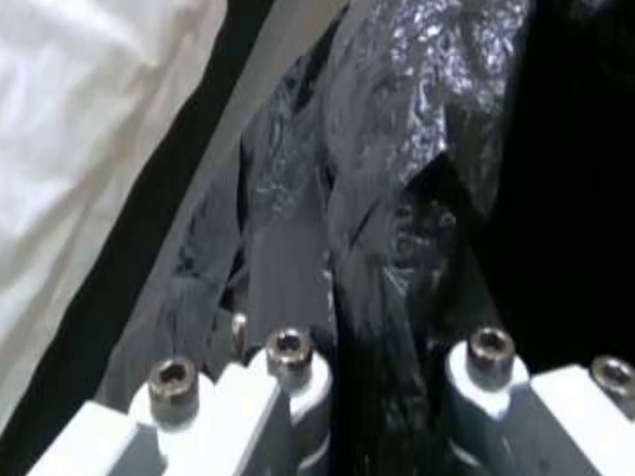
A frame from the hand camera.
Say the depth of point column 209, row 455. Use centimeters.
about 7.6 cm
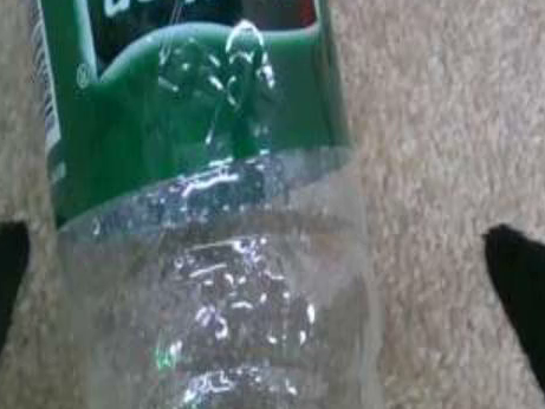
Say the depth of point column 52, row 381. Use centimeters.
about 12.2 cm
